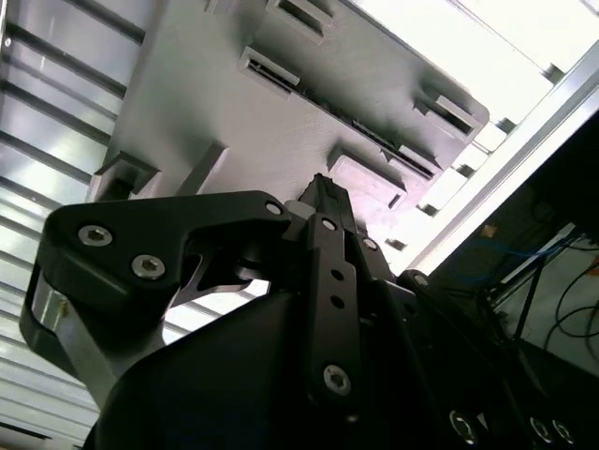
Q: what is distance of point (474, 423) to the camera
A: ~6.9 cm
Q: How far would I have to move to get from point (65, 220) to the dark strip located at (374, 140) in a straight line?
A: ~20.2 cm
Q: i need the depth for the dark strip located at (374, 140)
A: ~24.4 cm
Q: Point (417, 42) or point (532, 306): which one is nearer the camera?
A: point (417, 42)
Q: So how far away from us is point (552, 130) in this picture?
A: ~25.2 cm
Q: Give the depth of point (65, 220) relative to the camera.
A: ~7.6 cm
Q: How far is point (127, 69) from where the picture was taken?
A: ~24.3 cm
